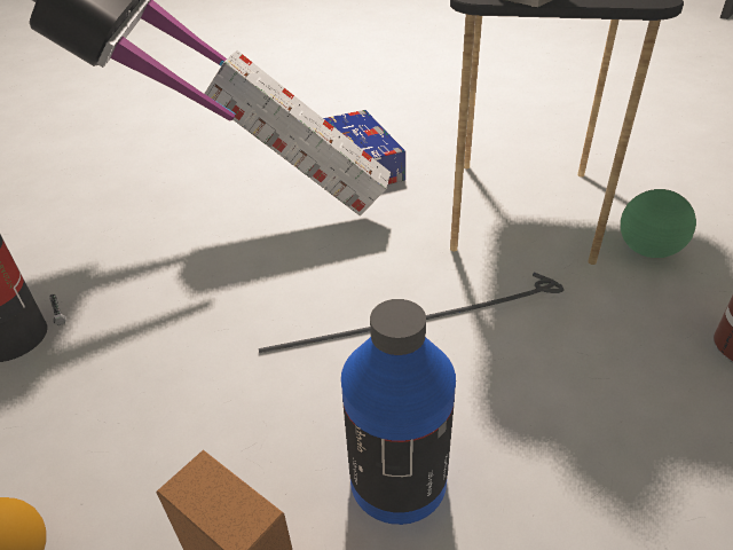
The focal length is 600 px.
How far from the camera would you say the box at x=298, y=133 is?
588mm
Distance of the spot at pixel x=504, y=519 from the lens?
392mm
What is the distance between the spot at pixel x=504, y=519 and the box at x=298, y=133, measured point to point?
389mm
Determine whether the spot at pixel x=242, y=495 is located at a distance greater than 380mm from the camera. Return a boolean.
false
